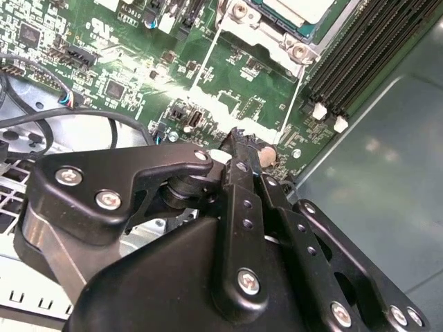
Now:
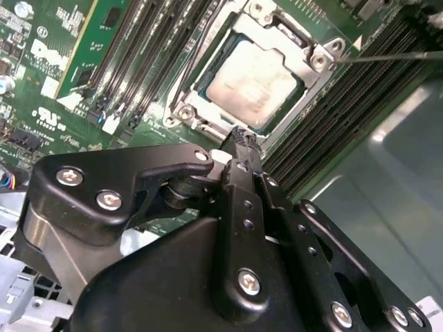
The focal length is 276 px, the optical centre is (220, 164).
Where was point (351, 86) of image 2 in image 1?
out of view
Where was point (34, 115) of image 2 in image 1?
[87, 27]
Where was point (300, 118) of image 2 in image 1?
[356, 12]
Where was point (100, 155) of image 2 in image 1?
on the gripper
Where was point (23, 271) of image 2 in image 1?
hidden
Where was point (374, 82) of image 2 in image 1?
out of view
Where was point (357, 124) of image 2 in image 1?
[421, 13]
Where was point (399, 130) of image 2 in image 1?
out of view
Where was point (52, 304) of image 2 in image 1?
hidden
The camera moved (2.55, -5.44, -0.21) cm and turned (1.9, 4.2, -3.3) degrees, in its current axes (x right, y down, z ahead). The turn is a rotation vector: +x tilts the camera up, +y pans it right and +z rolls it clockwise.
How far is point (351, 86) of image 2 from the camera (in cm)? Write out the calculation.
Match in image 1: out of view, so can't triangulate
Depth by eye ≈ 17.1 cm
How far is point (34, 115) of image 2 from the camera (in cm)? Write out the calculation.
Match in image 1: (87, 27)
Lens distortion: small
With the camera's turn undone = (87, 27) rotated by (-1.9, -4.2, 3.3) degrees = (72, 25)
Shift in y = 25 − 115 = -90 px
Pixels from centre = 25 − 164 = -139 px
Depth = (focal length × move down − pixels from centre × move ahead) ÷ shift = (276 × (-5.44) − (-139) × (-0.21)) ÷ (-90) = (-1501.44 − 29.19) ÷ (-90) = -1530.63 ÷ (-90) = 17.0 cm
